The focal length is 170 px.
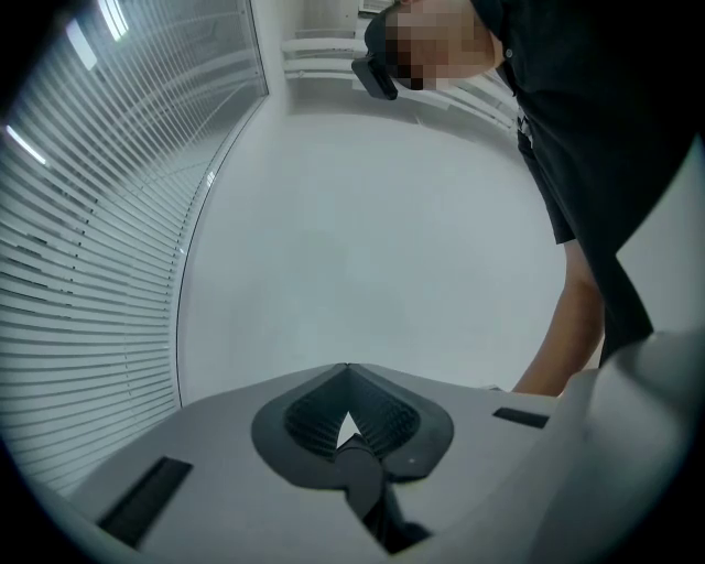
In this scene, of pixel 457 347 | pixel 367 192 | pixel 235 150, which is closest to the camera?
pixel 235 150

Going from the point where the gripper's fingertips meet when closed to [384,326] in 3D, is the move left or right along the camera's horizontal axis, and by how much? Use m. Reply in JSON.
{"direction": "right", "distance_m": 0.141}

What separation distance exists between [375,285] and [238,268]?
0.618 meters

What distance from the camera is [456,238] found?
2.752 feet

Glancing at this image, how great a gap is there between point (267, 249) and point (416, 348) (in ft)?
2.748

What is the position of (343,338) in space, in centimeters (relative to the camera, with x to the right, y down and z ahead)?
(-3.6, 24.6, 69.1)

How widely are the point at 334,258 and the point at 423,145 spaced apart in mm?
1121

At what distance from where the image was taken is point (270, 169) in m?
0.825

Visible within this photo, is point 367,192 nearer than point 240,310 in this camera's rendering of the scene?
No

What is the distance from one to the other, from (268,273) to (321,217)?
0.373 metres

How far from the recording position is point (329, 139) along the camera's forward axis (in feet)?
3.013

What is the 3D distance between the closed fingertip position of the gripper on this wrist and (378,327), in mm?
632

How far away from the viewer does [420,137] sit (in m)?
1.002

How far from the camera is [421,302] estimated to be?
752 mm

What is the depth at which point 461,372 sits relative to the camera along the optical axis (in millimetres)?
703

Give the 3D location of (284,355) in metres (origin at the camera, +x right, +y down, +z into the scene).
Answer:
(-0.282, 0.313, 0.644)

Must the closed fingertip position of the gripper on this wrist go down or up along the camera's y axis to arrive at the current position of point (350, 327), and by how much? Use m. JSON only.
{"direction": "down", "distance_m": 0.147}

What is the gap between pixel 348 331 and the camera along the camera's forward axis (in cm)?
69.9

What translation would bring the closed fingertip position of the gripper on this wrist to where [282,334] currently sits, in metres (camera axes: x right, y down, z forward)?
(-0.301, 0.172, 0.551)

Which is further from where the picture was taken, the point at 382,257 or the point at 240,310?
the point at 382,257

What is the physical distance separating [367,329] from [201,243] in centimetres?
73.4

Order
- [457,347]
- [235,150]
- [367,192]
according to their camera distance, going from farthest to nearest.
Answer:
[367,192], [457,347], [235,150]

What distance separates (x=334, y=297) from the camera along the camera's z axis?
2.364 feet

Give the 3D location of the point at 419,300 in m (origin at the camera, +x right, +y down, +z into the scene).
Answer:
(0.321, 0.088, 0.753)

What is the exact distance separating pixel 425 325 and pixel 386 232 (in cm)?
49.1

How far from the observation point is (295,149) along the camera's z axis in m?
0.876

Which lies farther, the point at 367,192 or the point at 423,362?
the point at 367,192
